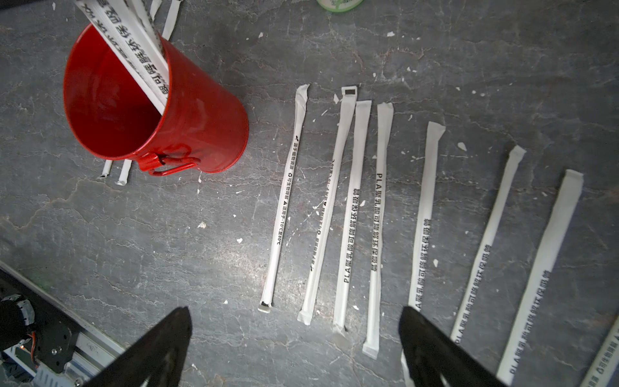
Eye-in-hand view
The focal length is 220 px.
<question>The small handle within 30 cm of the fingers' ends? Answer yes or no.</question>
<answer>yes</answer>
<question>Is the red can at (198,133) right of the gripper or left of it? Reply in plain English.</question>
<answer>I'm going with left.</answer>
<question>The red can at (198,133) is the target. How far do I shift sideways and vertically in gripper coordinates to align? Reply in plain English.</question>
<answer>Shift 8.1 cm to the left and 5.0 cm up.</answer>
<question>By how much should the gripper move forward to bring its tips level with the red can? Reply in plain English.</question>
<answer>About 11.3 cm, forward only.</answer>
